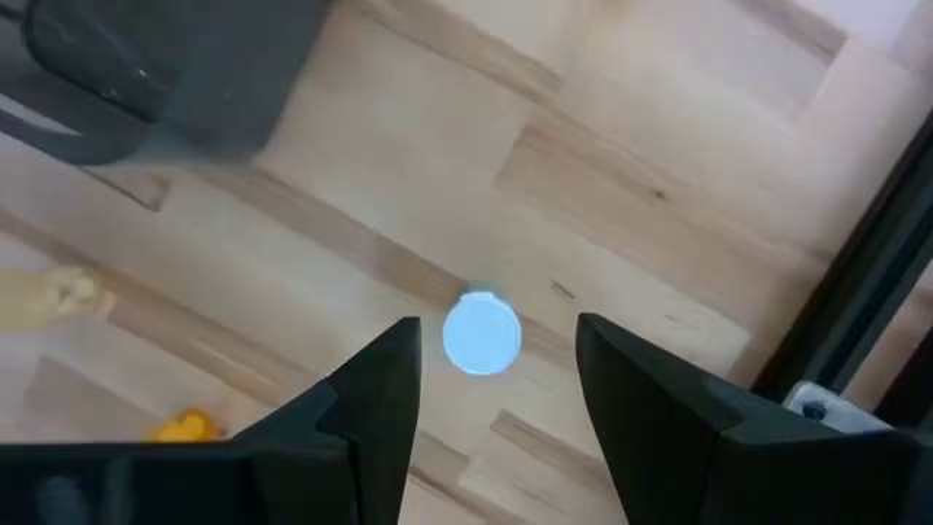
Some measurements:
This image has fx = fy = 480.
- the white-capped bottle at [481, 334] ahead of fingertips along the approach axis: 0.04 m
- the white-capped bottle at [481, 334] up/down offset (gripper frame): down 0.02 m
